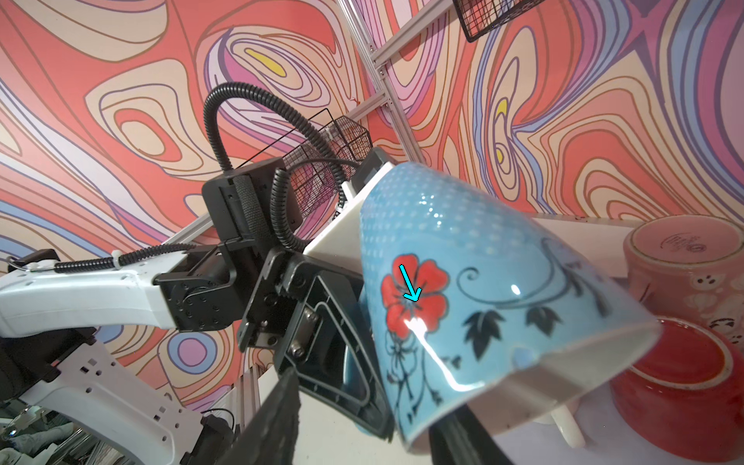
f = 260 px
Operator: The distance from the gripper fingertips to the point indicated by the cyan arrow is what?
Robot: 1.5 inches
